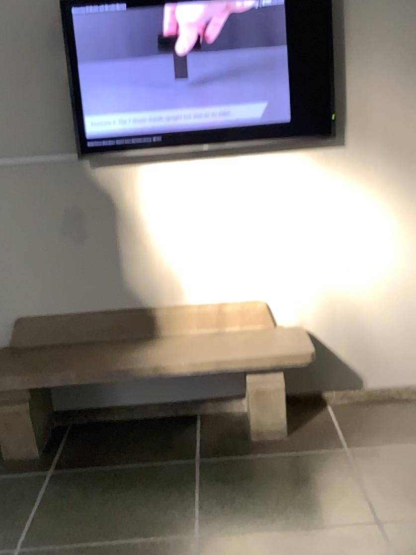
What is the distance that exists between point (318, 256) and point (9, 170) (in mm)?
1621

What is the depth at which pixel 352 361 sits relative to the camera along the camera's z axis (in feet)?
13.9

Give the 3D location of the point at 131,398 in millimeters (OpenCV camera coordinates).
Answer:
(-375, 597, 3925)

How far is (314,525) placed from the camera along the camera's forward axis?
9.80 feet

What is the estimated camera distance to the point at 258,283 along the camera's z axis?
4148mm

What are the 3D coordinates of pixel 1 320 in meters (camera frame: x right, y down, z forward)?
(-1.08, 0.22, 4.18)

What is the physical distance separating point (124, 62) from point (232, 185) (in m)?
0.79

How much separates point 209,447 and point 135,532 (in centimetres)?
79

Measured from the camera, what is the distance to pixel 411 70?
394 centimetres

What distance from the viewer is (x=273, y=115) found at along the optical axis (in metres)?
3.90

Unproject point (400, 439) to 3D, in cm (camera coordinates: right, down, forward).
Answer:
(89, 75, 370)

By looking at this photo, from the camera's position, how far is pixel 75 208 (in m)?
4.07

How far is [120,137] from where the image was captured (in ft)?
12.9

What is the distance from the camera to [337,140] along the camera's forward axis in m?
3.99

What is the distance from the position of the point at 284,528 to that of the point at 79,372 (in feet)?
4.19

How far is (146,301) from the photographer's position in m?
4.16
